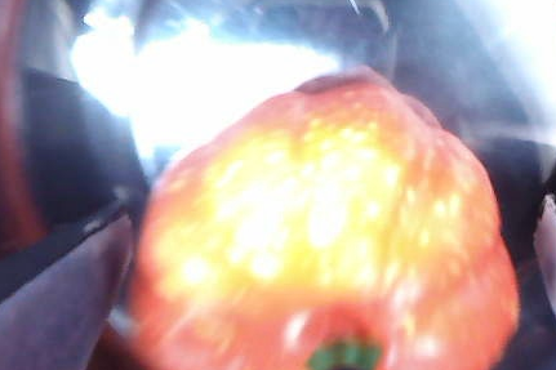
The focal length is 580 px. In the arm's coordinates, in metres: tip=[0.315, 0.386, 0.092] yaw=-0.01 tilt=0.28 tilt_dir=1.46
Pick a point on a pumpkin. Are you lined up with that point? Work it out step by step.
Pumpkin: at (325, 239)
Going straight down, the gripper lands at: (334, 218)
Error right in the image ≈ -0.003 m
Error up in the image ≈ 0.007 m (measured parallel to the ground, though from here the point appears below the landing spot)
Image right, in the arm's axes = (cos(yaw), sin(yaw)) = (cos(-0.01), sin(-0.01)) = (1.000, -0.010)
Image up, in the arm's axes = (-sin(yaw), cos(yaw)) = (0.010, 1.000)
Move = error right × image right + error up × image up = -0.003 × (1.000, -0.010) + 0.007 × (0.010, 1.000) = (-0.003, 0.007) m
Target = tip + move = (0.315, 0.386) + (-0.003, 0.007) = (0.312, 0.393) m
Length of the move = √((-0.003)² + 0.007²) = 0.008 m
Lined up (within 0.02 m)? 0.008 < 0.02, so yes
